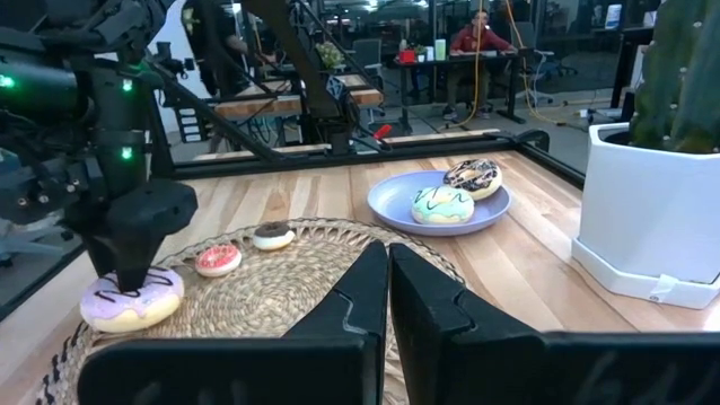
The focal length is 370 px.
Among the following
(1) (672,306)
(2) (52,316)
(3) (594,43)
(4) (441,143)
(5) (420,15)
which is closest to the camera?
(1) (672,306)

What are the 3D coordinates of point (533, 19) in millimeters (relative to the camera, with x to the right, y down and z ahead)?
(1736, -1832, 3652)

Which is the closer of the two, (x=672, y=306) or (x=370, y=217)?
(x=672, y=306)

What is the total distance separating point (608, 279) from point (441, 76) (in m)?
3.71

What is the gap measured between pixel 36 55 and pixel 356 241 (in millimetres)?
338

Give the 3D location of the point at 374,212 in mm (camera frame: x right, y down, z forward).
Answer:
(19, 14, 497)

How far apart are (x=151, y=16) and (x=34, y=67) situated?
0.354 ft

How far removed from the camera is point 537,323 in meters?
0.32

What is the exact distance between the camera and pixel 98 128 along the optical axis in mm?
298

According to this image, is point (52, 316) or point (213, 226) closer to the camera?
point (52, 316)

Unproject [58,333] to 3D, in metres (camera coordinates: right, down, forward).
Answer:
(-0.289, 0.125, 0.347)

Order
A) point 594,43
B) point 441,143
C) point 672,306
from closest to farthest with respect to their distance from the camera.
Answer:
point 672,306 < point 441,143 < point 594,43

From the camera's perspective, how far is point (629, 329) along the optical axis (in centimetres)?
30.1

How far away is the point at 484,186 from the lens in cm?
50.9

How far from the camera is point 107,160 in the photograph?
0.30 m

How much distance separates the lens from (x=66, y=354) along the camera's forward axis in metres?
0.31

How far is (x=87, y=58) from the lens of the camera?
11.65 inches

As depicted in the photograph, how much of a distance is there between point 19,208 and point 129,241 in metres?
0.07

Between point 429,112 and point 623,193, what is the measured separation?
12.408 feet

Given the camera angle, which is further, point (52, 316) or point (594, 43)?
point (594, 43)

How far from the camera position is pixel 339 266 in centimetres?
40.8

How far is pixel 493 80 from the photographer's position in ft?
12.60

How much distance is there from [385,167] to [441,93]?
339.9 cm
